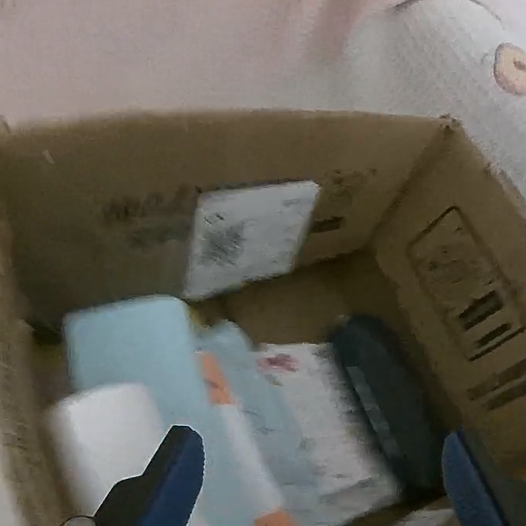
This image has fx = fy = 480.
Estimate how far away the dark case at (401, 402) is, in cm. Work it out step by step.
True size: about 5.4 cm
Edges: (364, 421), (425, 391)
Size in the image = sqrt((425 - 364)^2 + (421 - 391)^2) = 68 px
Depth = focal length * true size / size in the image = 480 * 5.4 / 68 = 38.1 cm
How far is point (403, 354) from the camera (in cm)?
37.5
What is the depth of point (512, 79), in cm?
34.0
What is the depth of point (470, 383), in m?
0.328
